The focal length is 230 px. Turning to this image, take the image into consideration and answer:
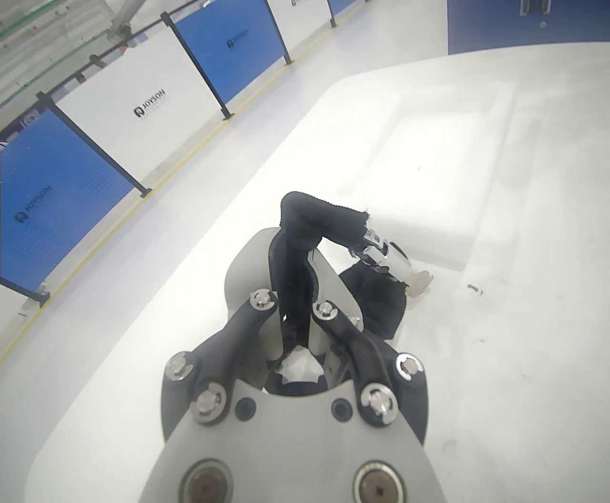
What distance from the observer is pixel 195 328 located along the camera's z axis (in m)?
0.29

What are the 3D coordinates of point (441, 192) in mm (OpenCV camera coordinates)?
(154, -63, 237)

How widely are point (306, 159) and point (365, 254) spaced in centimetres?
34.4

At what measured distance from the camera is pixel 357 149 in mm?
306

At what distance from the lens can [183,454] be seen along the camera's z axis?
0.05 meters

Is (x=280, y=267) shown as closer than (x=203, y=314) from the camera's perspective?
Yes

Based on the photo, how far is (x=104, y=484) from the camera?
0.696 feet

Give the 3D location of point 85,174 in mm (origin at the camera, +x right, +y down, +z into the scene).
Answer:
(-2056, -749, 2103)

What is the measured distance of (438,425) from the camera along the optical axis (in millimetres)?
146

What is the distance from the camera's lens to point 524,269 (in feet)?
0.57

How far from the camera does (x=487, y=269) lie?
18.8 cm

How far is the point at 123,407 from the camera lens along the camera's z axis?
0.26 m

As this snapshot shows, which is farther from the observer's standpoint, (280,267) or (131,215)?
(131,215)

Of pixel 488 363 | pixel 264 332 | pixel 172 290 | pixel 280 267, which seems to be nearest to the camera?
pixel 264 332

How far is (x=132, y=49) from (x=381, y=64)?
2411mm

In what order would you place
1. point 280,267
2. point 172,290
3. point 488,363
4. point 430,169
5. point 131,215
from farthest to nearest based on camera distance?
point 131,215, point 172,290, point 430,169, point 488,363, point 280,267

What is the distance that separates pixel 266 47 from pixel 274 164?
11.986 feet

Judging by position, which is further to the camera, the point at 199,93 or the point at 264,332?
the point at 199,93

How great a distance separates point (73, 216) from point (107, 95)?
4.024 ft

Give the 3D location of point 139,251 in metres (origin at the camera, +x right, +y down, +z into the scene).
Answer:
(-1.274, -0.001, 1.814)

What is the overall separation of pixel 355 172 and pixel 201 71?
3.22 metres

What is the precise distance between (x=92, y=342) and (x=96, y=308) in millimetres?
300

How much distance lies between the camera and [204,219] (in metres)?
1.67
